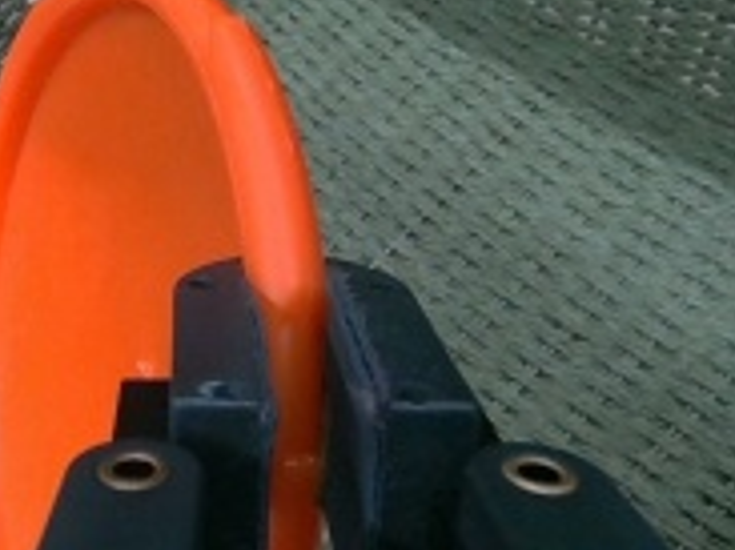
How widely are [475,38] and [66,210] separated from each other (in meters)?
0.277

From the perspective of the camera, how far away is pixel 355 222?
396mm

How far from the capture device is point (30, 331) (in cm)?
21.8

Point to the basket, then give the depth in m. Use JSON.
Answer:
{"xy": [636, 110], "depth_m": 0.408}

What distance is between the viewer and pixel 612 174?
0.396m

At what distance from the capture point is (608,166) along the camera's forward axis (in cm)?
39.8

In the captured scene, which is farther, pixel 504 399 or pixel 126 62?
pixel 504 399

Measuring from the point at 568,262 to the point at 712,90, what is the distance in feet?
0.314

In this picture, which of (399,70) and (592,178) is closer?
(592,178)

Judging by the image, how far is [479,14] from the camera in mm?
441

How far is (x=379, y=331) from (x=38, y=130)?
0.508 ft

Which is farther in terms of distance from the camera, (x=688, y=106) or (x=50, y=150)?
(x=688, y=106)

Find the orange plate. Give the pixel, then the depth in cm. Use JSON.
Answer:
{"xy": [126, 230], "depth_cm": 19.4}

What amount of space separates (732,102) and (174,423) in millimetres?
368

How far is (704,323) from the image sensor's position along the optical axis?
0.364 metres

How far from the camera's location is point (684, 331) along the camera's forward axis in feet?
1.192

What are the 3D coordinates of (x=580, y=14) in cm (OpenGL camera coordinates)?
(9.2, 11.6, -41.1)

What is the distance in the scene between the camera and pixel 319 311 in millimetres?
93

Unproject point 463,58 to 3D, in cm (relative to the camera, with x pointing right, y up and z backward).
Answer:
(4.4, 10.3, -43.1)
